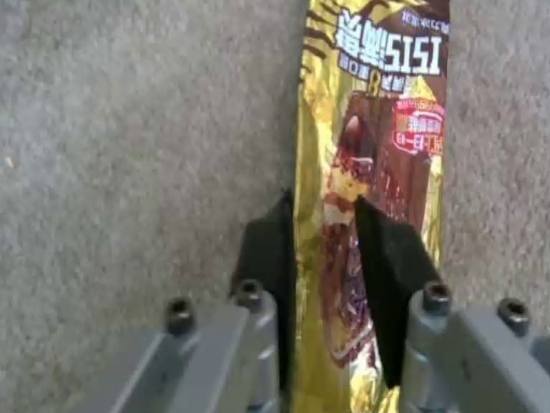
Prompt: At what distance from the camera does the yellow-brown snack wrapper seen at [377, 92] appear?
a) 0.355 m b) 0.143 m c) 0.560 m d) 0.225 m
Response: b

Prompt: In this picture, how far from the camera is the spot at pixel [12, 52]?
a) 0.073 m b) 0.272 m c) 0.038 m d) 0.140 m
Response: d

Prompt: Does the spot at pixel [339, 301] appear deeper in the image than the spot at pixel [485, 254]?
a) Yes b) No
Response: b

